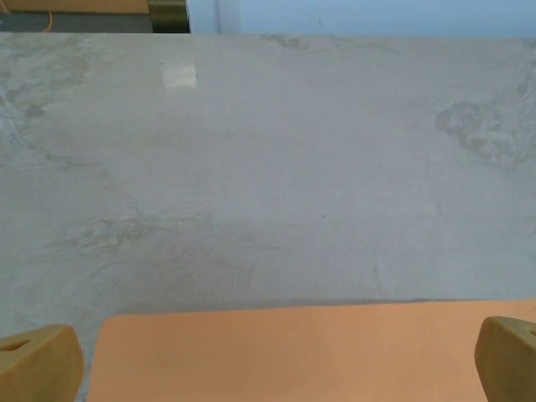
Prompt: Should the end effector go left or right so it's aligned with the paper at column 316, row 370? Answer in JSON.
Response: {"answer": "right"}

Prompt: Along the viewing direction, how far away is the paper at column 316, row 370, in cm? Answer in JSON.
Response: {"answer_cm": 22.3}

